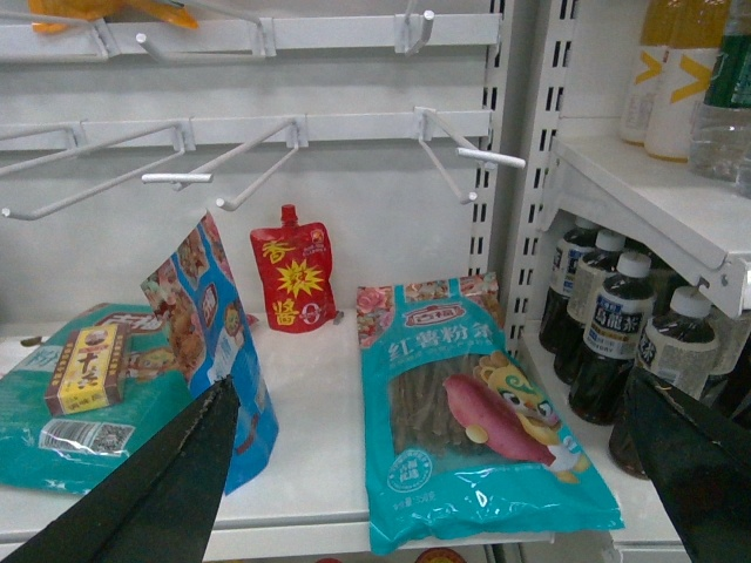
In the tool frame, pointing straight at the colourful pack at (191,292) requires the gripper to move down.
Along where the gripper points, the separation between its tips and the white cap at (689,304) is 27.7 cm.
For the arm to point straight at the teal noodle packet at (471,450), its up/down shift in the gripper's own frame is 25.7 cm down.
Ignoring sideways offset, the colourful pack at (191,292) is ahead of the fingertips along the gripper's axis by 23.7 cm.
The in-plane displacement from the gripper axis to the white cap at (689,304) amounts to 26.4 cm right and 15.1 cm down.
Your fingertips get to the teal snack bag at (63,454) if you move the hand 28.5 cm left, 25.6 cm down and 20.4 cm forward.
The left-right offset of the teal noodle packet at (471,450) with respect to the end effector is 6.8 cm right.
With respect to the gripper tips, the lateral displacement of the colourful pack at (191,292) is 15.5 cm left.
